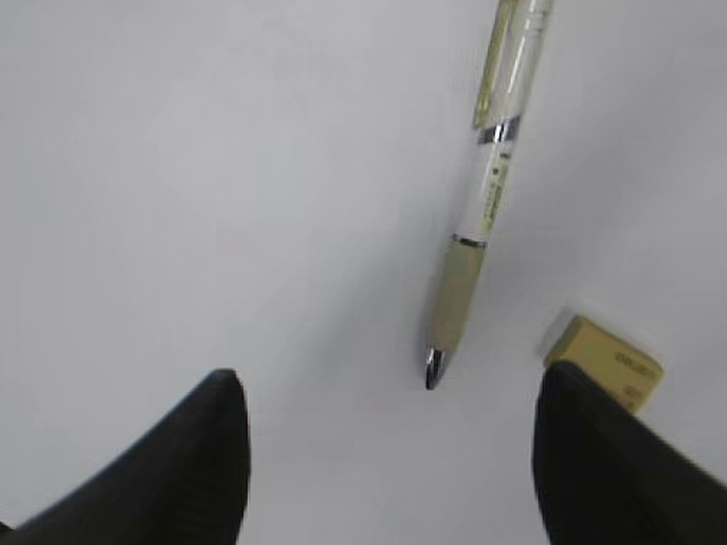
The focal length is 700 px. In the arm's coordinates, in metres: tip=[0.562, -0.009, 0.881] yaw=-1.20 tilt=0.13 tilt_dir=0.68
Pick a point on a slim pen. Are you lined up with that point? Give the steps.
Slim pen: at (493, 190)
Spot straight below the gripper: (402, 251)
Error right in the image ≈ 0.028 m
Error up in the image ≈ 0.021 m
Image right, in the arm's axes = (cos(yaw), sin(yaw)) = (cos(-1.20), sin(-1.20)) = (0.362, -0.932)
Image up, in the arm's axes = (-sin(yaw), cos(yaw)) = (0.932, 0.362)
Move = error right * image right + error up * image up = 0.028 * (0.362, -0.932) + 0.021 * (0.932, 0.362) = (0.030, -0.018) m
New position = tip + move = (0.562, -0.009) + (0.030, -0.018) = (0.592, -0.027) m
Distance to move = sqrt(0.030^2 + (-0.018)^2) = 0.035 m
Lined up (within 0.02 m)? 0.035 >= 0.02, so no
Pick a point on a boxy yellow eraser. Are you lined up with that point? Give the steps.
Boxy yellow eraser: at (603, 361)
Spot straight below the gripper: (402, 251)
Error right in the image ≈ 0.066 m
Error up in the image ≈ -0.033 m
Image right, in the arm's axes = (cos(yaw), sin(yaw)) = (cos(-1.20), sin(-1.20)) = (0.362, -0.932)
Image up, in the arm's axes = (-sin(yaw), cos(yaw)) = (0.932, 0.362)
Move = error right * image right + error up * image up = 0.066 * (0.362, -0.932) + (-0.033) * (0.932, 0.362) = (-0.007, -0.073) m
New position = tip + move = (0.562, -0.009) + (-0.007, -0.073) = (0.555, -0.082) m
Distance to move = sqrt((-0.007)^2 + (-0.073)^2) = 0.073 m
Lined up (within 0.02 m)? 0.073 >= 0.02, so no
